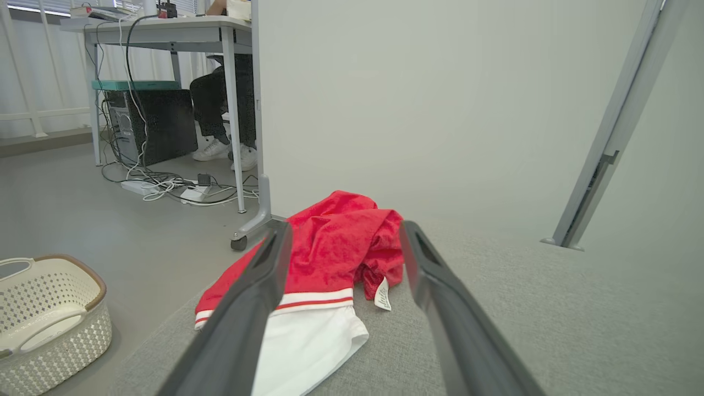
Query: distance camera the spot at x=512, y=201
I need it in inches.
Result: About 29.5 inches from the camera.
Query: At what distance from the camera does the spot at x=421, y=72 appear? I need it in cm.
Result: I'd say 72.1 centimetres.
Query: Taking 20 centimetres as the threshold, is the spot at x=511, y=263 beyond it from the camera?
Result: yes
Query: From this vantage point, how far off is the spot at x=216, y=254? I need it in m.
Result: Estimated at 0.975 metres.
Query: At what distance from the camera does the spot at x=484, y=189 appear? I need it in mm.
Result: 765 millimetres.
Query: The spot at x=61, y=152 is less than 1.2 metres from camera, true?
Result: no
